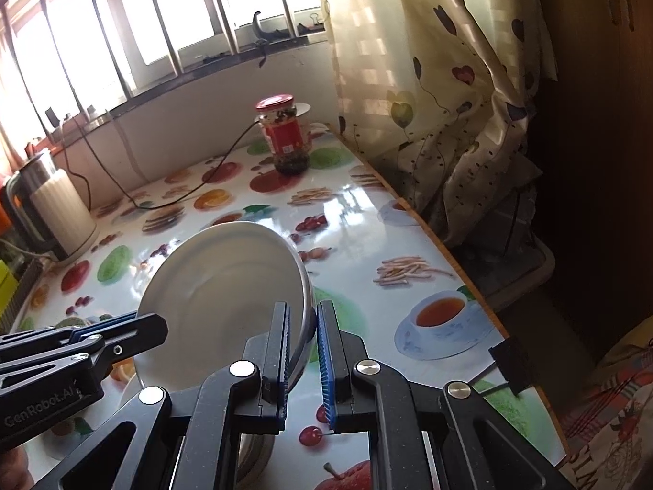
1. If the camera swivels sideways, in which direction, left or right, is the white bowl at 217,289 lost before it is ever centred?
right
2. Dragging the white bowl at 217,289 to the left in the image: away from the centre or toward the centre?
away from the centre
